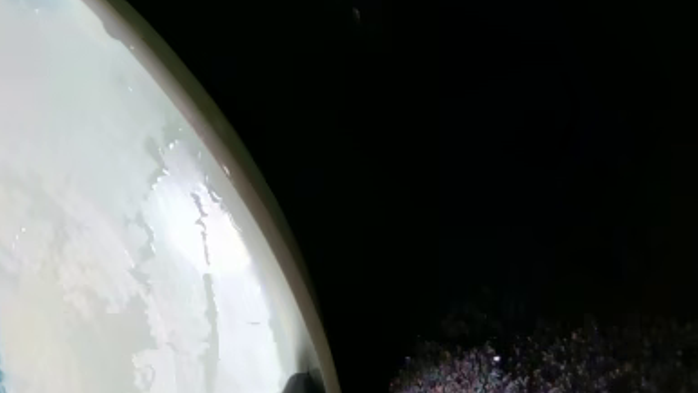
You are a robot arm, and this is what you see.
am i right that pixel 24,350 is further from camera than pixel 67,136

yes

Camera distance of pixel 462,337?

Roughly 3.7 inches from the viewpoint.

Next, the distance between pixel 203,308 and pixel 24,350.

approx 1.7 inches

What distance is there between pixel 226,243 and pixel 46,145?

Looks like 1.3 inches.

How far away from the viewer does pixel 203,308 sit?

It's roughly 3.7 inches from the lens.

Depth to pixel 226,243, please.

Close to 3.4 inches.

